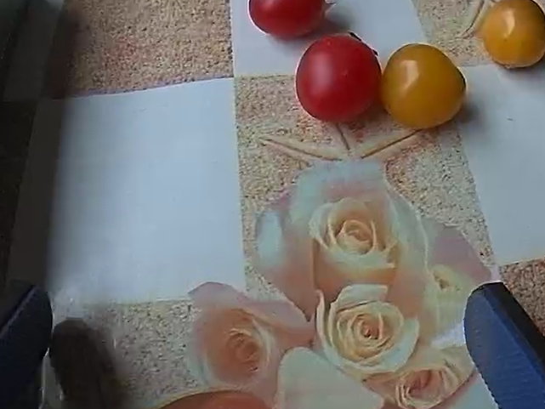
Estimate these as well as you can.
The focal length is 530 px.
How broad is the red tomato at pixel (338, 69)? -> 0.022 m
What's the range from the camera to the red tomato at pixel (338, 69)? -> 0.134 m
